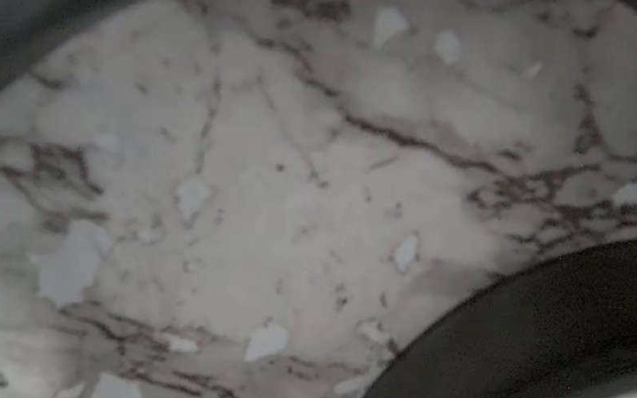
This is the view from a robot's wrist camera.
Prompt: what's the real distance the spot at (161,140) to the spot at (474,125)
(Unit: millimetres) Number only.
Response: 45

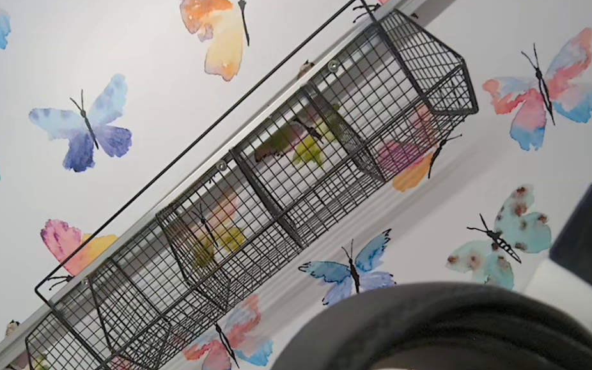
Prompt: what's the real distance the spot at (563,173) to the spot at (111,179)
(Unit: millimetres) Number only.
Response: 621

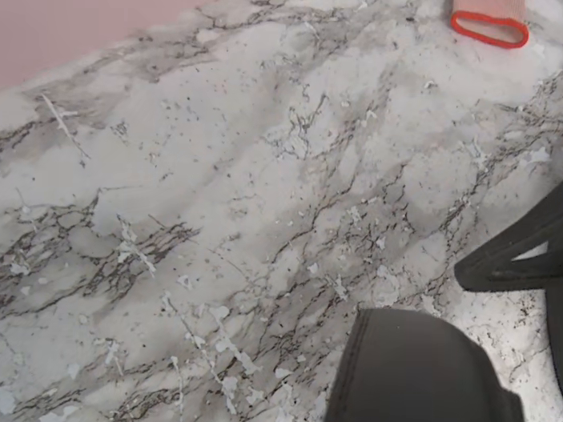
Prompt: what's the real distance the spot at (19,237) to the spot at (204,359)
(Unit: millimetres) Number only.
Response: 114

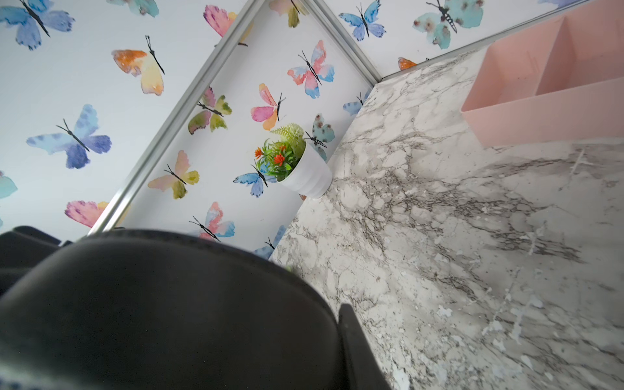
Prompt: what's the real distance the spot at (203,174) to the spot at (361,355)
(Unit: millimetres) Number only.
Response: 638

